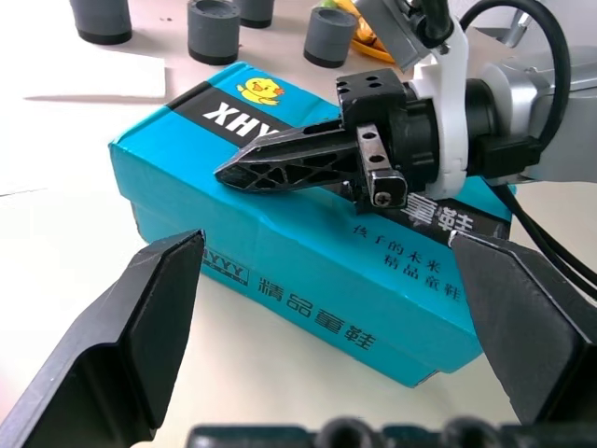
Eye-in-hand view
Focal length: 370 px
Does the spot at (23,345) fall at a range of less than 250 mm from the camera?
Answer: Yes.
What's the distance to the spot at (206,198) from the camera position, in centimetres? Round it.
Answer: 18 cm.
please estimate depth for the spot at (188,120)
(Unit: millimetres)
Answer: 209 mm.
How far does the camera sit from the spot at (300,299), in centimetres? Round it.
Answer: 21 cm.
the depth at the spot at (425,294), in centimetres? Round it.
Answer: 17 cm.
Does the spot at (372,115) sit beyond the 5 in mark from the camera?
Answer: Yes.
